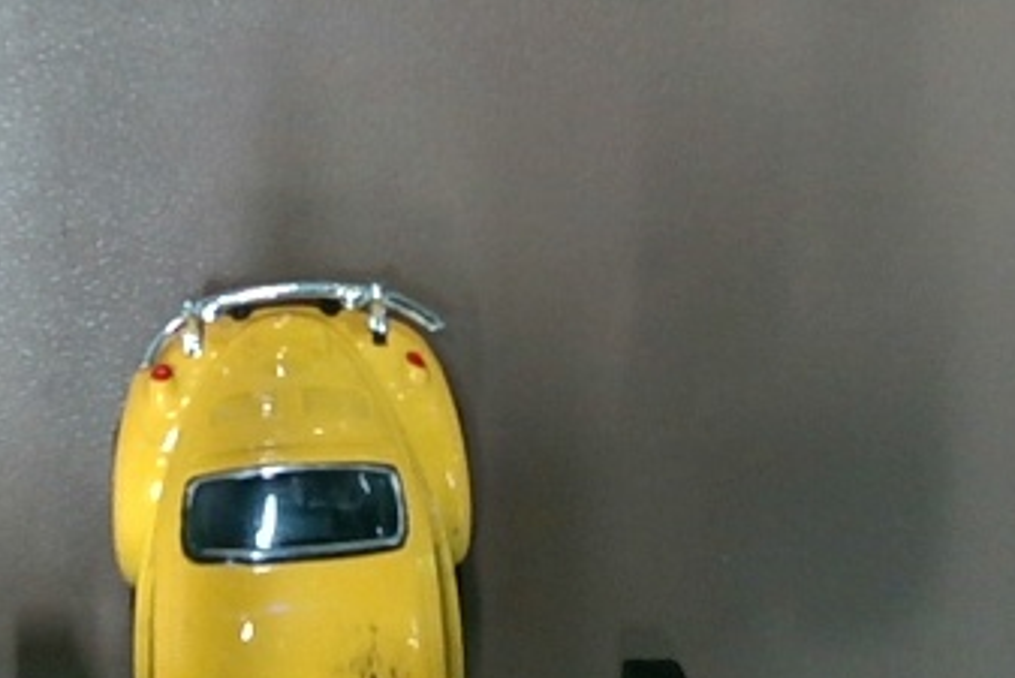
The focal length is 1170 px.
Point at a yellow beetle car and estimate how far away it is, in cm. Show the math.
Location: (290, 465)
Opposite edges: (138, 629), (460, 618)
Size in the image = √((460 − 138)² + (629 − 618)²) = 322 px
Physical size ≈ 3.7 cm
Depth = focal length × physical size / size in the image = 1170 × 3.7 / 322 = 13.4 cm
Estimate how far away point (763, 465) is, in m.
0.17
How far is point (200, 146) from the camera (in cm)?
16.0
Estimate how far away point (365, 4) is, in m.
0.16
